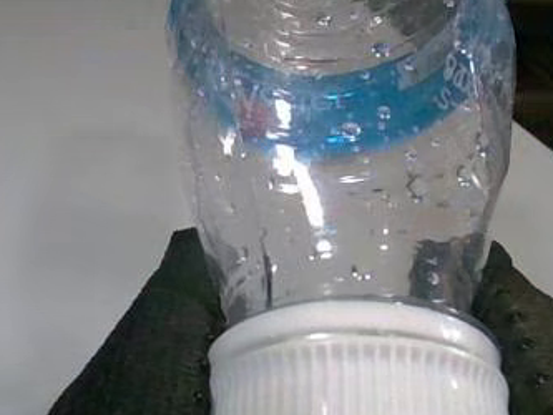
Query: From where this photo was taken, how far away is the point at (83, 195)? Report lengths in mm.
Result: 293 mm.
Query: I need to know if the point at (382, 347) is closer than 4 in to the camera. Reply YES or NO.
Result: YES.
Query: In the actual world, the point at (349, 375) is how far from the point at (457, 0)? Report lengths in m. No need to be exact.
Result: 0.06 m.
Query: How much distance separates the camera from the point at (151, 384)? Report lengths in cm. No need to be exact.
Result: 6 cm.
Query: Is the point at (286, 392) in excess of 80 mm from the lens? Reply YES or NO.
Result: NO.
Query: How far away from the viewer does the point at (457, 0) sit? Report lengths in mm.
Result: 92 mm.
